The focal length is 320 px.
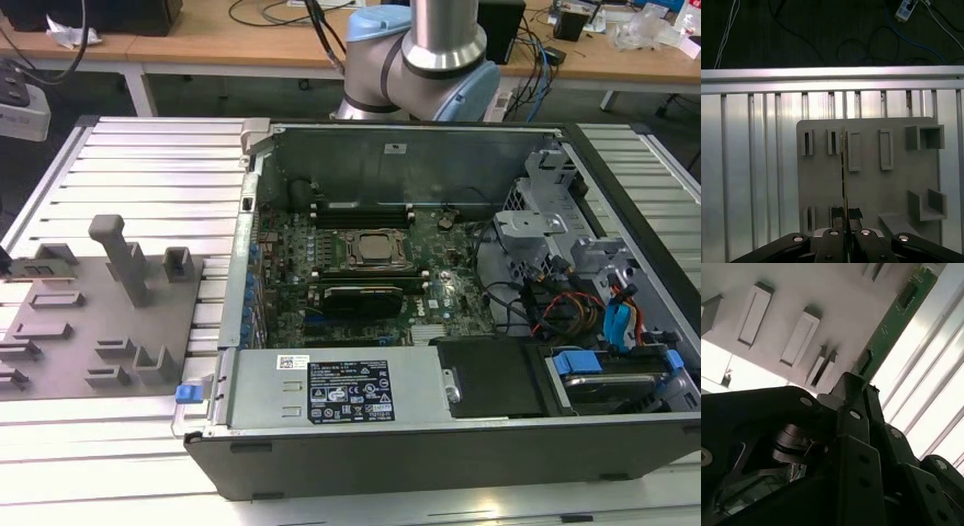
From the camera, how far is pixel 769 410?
0.326 ft

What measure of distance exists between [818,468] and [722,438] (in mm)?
32

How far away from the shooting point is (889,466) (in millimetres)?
108

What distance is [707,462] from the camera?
2.79 inches

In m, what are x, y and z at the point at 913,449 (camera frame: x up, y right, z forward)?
(-0.064, 0.094, 0.370)

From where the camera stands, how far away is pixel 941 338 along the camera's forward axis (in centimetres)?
30.9

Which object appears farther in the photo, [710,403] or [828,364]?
[828,364]

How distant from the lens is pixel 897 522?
8.4 centimetres

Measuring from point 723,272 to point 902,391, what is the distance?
0.204m

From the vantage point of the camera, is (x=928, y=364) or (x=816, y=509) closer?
(x=816, y=509)

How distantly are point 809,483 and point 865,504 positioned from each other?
1.6 cm

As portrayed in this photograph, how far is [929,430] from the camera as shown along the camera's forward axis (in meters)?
0.357

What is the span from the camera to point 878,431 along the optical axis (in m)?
0.126

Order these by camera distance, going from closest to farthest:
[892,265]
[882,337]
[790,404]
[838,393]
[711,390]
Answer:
[790,404] → [838,393] → [882,337] → [892,265] → [711,390]

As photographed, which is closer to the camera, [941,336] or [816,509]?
[816,509]

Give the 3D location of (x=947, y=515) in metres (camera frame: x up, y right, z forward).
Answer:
(-0.032, 0.030, 0.083)

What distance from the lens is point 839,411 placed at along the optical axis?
124 mm

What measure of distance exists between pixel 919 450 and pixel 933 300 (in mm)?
169

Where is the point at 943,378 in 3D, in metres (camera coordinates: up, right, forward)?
(0.016, 0.114, 0.328)

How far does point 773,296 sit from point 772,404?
0.212 m

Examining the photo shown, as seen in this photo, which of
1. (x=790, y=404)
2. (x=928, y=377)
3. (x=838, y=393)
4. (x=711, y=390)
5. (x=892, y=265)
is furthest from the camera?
(x=711, y=390)

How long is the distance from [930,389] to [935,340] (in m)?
0.052

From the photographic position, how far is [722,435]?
8.1 centimetres
